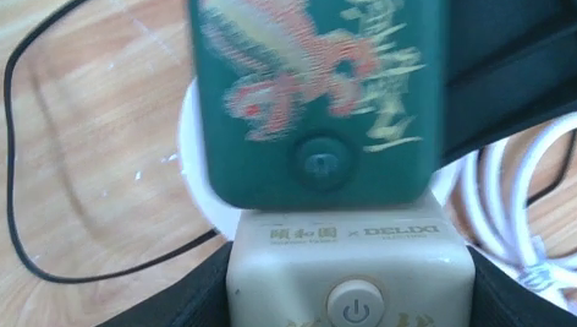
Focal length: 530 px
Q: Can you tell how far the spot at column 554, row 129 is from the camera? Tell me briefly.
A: 23.1 cm from the camera.
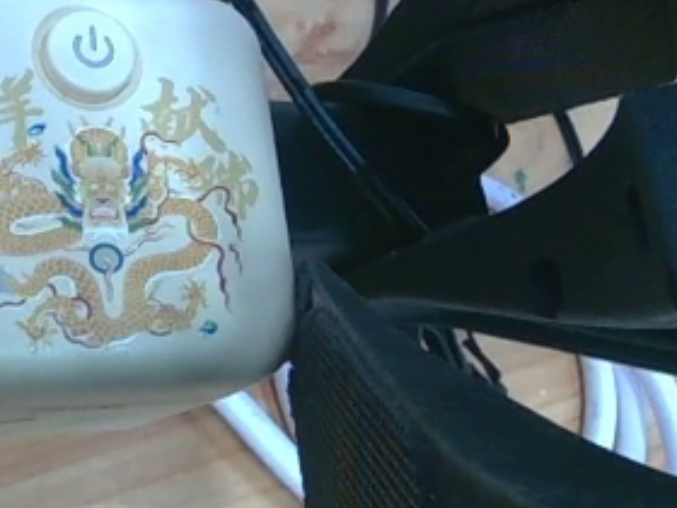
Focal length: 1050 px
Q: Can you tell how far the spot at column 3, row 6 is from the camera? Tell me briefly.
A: 13.0 cm from the camera.
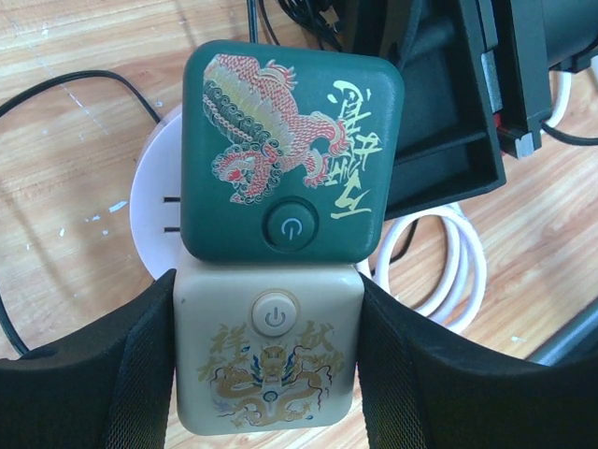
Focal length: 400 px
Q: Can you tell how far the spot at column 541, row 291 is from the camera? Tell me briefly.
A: 32.2 cm from the camera.
